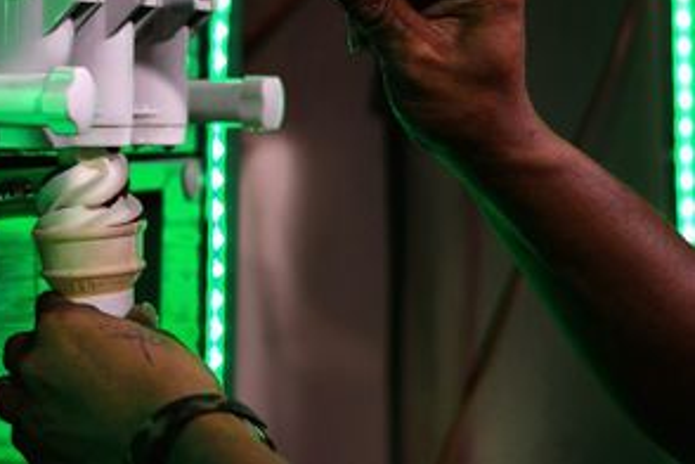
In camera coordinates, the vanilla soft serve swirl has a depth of 118.8 cm.
